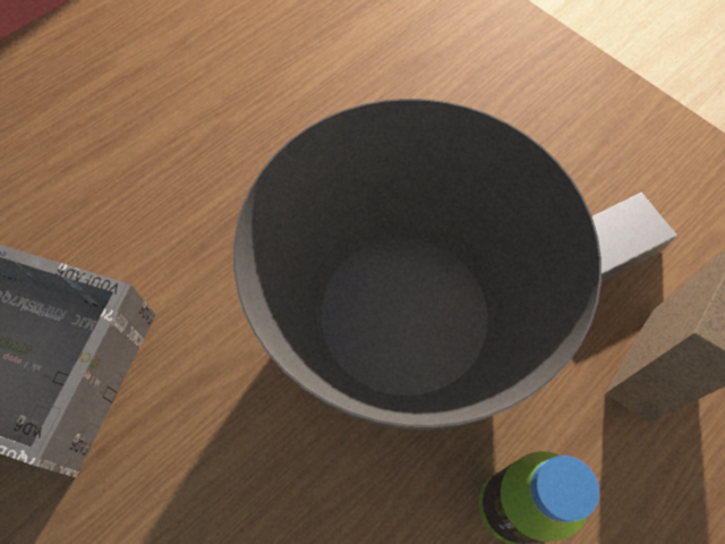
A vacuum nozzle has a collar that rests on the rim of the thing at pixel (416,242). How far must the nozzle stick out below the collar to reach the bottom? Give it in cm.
~11.3 cm
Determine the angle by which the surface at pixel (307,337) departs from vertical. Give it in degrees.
~28°
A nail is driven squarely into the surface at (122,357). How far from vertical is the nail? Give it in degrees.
~90°
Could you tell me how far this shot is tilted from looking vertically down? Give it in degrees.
~25°
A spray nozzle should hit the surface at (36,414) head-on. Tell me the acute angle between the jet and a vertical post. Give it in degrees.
~0°
